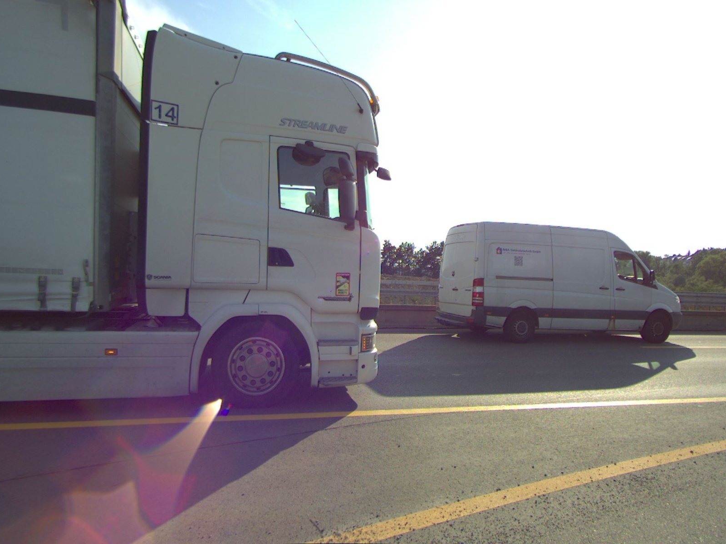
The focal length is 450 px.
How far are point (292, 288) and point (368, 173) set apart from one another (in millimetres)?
1489

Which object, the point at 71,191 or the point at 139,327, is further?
the point at 139,327

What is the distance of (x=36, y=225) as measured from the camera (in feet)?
13.1

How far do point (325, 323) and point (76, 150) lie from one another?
9.78ft

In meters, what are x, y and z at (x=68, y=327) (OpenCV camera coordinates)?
(-3.01, 0.54, 4.43)

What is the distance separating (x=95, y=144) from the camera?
4.97 meters

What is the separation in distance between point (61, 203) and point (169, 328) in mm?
1493

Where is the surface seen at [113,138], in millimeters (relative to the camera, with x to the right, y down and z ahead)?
(-2405, -1237, 4204)

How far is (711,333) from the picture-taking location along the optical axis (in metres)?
12.6

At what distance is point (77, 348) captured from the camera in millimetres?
4095

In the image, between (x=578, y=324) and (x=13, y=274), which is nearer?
(x=13, y=274)

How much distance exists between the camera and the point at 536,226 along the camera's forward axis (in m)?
10.3

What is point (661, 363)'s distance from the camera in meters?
7.84

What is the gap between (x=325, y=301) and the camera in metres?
4.85

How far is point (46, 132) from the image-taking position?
394 cm

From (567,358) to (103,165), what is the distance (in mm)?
7720

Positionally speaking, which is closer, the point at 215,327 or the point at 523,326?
the point at 215,327

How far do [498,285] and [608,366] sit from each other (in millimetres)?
2884

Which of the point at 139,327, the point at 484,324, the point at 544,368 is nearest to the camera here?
the point at 139,327

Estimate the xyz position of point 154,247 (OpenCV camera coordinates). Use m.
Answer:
(-2.06, -0.23, 4.32)

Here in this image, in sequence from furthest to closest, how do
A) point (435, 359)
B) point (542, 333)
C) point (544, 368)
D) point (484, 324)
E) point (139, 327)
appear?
point (542, 333) → point (484, 324) → point (435, 359) → point (544, 368) → point (139, 327)

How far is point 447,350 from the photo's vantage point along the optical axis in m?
8.34

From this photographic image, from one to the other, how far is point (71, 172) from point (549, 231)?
9.35 metres
